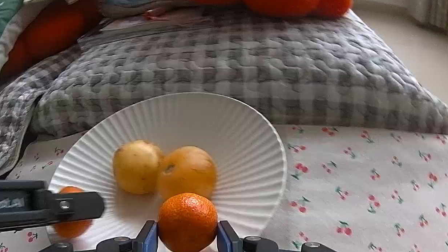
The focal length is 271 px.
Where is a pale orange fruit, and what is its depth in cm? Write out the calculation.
Pixel: (187, 172)
Edges: (158, 174), (217, 172)
Apparent span = sqrt((217 - 158)**2 + (174 - 172)**2) = 59 px
True span ~ 4.6 cm
Depth = focal length * true span / apparent span = 271 * 4.6 / 59 = 21.1 cm
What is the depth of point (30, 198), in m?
0.110
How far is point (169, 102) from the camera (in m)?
0.290
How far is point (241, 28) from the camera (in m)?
0.336
